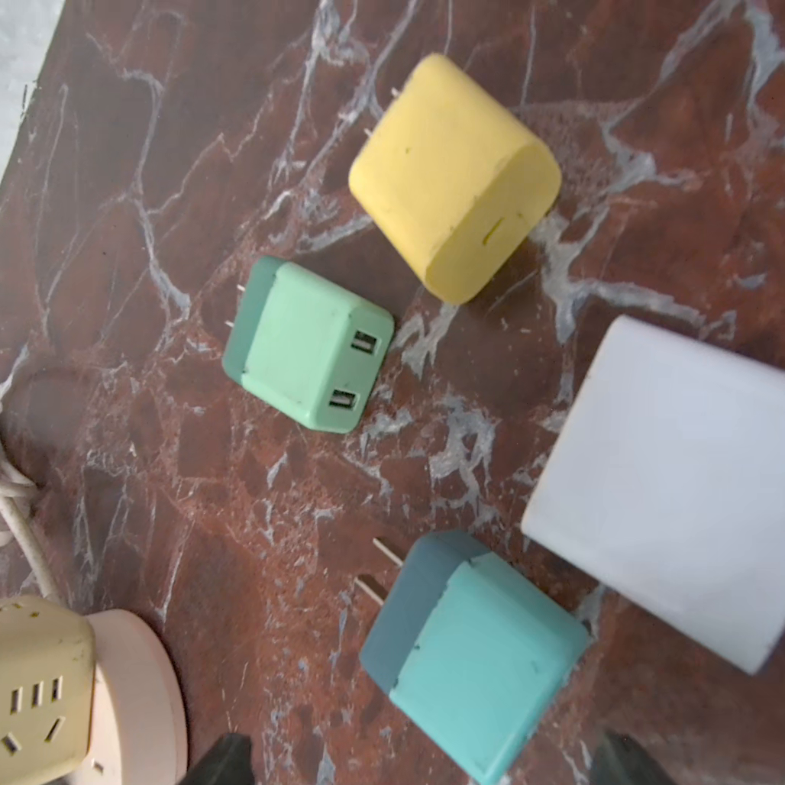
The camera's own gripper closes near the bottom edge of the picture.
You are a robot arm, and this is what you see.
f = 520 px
How far must the jaws travel forward to reach the level of the pale teal adapter at pixel <471, 650>?
A. 14 millimetres B. 29 millimetres C. 3 millimetres D. 7 millimetres
B.
Does the pale teal adapter at pixel <471, 650> lie on the left-hand or right-hand side of the gripper?
A. right B. left
A.
